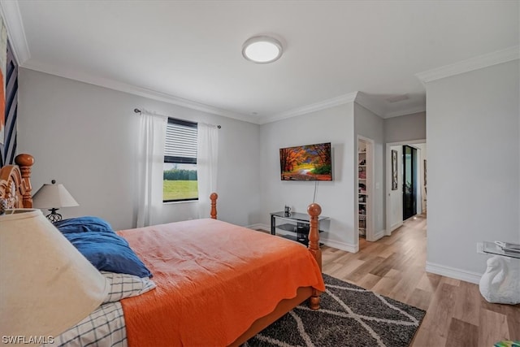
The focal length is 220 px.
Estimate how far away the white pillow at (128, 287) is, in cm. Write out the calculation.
Edges: (108, 290), (156, 286)
Real span ≈ 26.5 cm
Span in pixels = sqrt((156 - 108)^2 + (290 - 286)^2) = 48 px
Distance = focal length * real span / span in pixels = 220 * 26.5 / 48 = 121.5 cm
